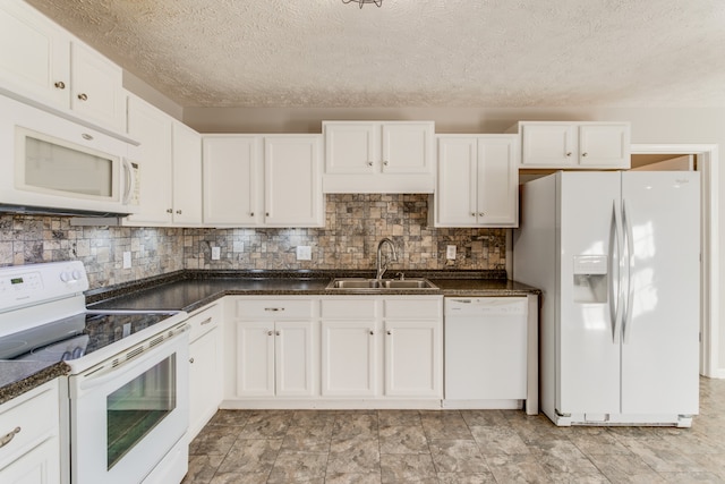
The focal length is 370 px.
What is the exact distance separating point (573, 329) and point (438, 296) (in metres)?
0.89

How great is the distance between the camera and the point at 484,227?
10.1ft

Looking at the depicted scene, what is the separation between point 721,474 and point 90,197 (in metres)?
3.48

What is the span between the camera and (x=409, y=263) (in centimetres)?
329

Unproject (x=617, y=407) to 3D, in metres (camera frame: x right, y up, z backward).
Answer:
(1.68, -1.09, -2.45)

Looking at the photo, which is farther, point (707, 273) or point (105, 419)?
point (707, 273)

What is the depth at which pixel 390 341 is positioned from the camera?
2676mm

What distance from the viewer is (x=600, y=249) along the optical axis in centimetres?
243

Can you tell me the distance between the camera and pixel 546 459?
2.14 meters

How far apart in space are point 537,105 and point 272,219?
8.10 feet

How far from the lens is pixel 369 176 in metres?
2.97

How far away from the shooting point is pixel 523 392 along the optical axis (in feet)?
8.77

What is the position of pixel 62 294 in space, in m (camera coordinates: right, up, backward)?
(-1.45, -0.25, -1.80)

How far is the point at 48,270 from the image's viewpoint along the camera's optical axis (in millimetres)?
1745

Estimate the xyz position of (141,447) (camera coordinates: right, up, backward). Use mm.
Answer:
(-920, -852, -1544)

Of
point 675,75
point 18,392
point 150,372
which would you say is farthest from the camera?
point 675,75

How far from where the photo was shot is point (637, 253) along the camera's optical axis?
7.93 ft

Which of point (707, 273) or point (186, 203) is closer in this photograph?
point (186, 203)

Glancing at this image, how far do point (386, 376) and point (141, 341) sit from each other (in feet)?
5.48

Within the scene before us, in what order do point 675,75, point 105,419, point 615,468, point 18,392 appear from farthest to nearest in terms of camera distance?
point 675,75 > point 615,468 > point 105,419 > point 18,392

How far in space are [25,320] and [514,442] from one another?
2661 mm

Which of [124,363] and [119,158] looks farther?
[119,158]

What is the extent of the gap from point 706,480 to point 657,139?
2616mm
